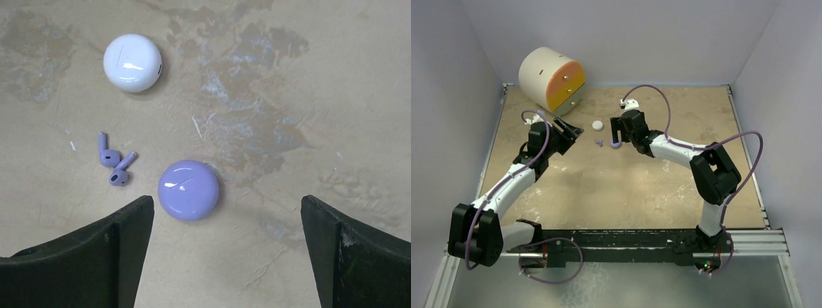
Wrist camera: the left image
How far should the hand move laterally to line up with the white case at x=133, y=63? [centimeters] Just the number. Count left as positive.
7.9
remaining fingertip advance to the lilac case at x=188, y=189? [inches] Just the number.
1.8
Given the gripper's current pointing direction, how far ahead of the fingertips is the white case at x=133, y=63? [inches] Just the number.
5.2
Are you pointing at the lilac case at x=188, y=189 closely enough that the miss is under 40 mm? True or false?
false
